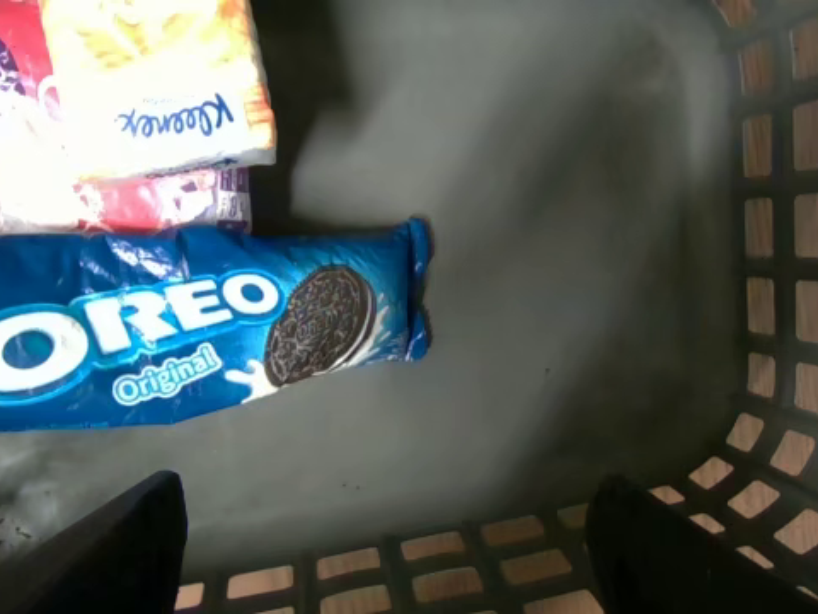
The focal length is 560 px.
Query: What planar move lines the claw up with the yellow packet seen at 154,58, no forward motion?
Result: Left 5.7 cm, then up 6.8 cm.
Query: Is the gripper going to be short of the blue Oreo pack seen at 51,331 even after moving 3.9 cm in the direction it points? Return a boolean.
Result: True
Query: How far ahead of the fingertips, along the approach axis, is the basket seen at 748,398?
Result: 14.3 cm.
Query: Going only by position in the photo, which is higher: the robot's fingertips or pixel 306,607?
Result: The robot's fingertips.
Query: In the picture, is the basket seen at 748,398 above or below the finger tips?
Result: Above.
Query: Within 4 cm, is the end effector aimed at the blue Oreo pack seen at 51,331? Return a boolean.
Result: False
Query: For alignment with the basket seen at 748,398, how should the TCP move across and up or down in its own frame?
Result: Right 17.2 cm, then down 8.0 cm.
